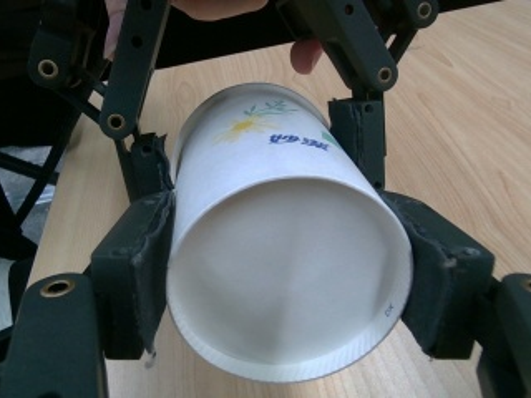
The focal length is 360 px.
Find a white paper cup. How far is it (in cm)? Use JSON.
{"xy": [291, 269], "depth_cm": 7.6}
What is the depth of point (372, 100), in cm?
12.2
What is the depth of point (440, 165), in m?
0.279
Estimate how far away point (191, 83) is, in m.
0.419
